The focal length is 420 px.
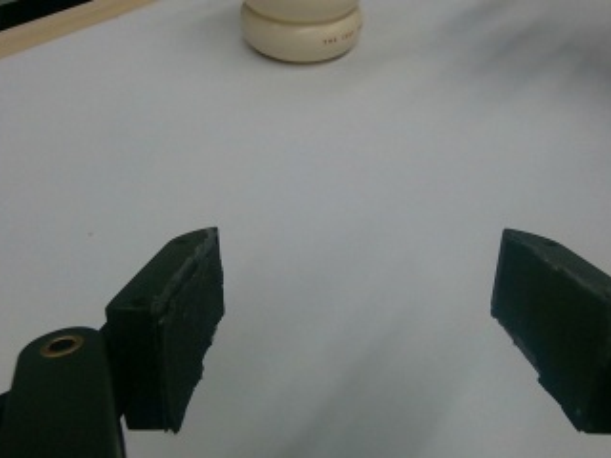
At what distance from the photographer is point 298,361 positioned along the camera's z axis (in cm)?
18.2

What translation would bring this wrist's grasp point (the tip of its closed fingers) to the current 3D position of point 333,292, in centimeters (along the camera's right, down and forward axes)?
(-0.1, 2.4, 9.2)

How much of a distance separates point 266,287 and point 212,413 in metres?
0.06

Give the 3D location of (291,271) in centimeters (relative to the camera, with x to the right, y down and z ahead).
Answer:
(-0.7, 2.2, 21.2)

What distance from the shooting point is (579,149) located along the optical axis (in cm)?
27.8

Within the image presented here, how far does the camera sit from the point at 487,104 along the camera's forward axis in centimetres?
30.9

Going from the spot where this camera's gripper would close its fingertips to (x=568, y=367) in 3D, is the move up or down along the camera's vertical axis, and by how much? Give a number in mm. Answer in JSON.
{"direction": "down", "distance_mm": 18}

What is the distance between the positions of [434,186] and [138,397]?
219 millimetres

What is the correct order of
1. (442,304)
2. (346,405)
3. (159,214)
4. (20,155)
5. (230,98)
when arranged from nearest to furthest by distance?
1. (346,405)
2. (442,304)
3. (159,214)
4. (20,155)
5. (230,98)

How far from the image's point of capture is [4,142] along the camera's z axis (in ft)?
0.89

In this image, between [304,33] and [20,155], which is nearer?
[20,155]

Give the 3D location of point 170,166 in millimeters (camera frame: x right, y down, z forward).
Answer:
(-83, -38, 260)

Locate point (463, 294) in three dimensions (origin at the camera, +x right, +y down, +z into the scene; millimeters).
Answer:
(79, 33, 205)

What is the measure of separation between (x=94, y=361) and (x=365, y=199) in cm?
19.7

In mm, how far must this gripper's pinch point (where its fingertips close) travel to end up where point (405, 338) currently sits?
94

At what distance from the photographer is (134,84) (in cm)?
31.6

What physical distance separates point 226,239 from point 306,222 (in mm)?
45

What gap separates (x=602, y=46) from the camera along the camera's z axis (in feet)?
1.22

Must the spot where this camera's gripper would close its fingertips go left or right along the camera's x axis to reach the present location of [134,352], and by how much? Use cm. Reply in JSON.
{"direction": "left", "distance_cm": 4.2}

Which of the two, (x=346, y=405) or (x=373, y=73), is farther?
(x=373, y=73)

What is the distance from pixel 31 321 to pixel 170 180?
0.10 metres

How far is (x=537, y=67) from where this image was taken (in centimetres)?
34.5

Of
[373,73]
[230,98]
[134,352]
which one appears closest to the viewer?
[134,352]

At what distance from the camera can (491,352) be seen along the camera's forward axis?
18.6 centimetres

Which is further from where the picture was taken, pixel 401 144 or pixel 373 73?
pixel 373 73

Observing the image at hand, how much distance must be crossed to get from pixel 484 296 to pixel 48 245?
0.23 meters

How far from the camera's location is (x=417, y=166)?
26.3 centimetres
